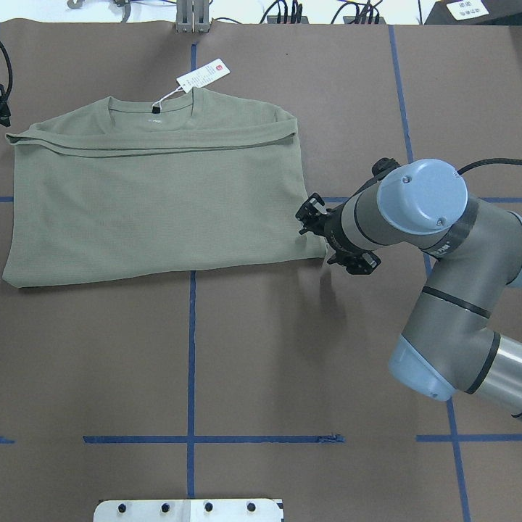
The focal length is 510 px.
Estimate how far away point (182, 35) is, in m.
1.024
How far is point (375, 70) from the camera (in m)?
1.004
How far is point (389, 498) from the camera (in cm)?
73.2
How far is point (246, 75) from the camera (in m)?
0.996
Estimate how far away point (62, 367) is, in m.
0.794
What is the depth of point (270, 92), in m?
0.981
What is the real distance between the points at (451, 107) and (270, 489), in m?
0.770
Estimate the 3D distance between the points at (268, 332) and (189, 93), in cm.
48.3
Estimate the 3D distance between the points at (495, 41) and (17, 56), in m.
0.960
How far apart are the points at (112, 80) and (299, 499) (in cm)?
80.6
